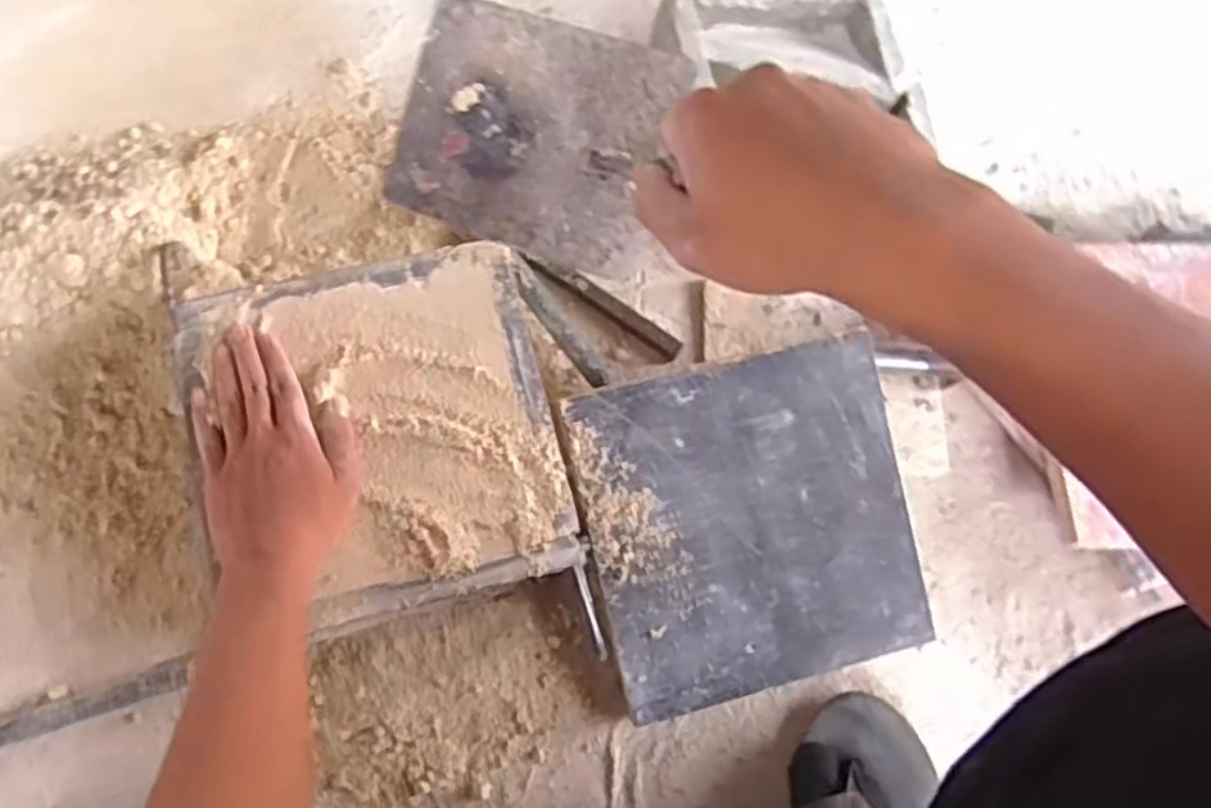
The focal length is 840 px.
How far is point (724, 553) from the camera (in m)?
0.64
